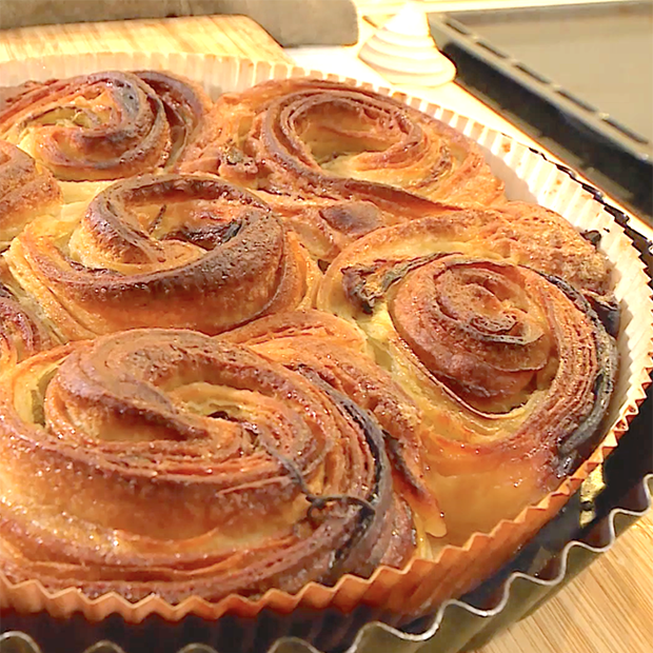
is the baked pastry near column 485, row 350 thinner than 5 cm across no
